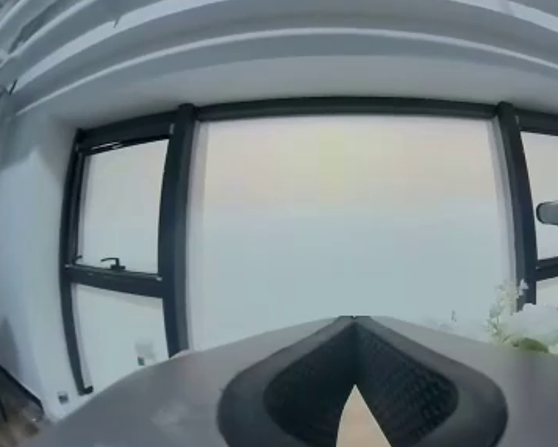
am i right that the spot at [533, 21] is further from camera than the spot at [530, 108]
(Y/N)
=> N
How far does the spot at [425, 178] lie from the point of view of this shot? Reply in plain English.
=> The spot at [425, 178] lies at roughly 914 millimetres from the camera.
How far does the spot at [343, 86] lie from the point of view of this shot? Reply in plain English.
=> From the lens, the spot at [343, 86] is about 895 millimetres away.
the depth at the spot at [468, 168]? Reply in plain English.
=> The distance from the camera to the spot at [468, 168] comes out to 867 millimetres.
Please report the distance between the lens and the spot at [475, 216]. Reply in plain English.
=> The estimated depth of the spot at [475, 216] from the camera is 845 millimetres.
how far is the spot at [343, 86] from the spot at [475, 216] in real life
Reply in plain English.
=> From the spot at [475, 216] to the spot at [343, 86] it is 868 millimetres.
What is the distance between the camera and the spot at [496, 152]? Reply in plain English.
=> The depth of the spot at [496, 152] is 825 millimetres.
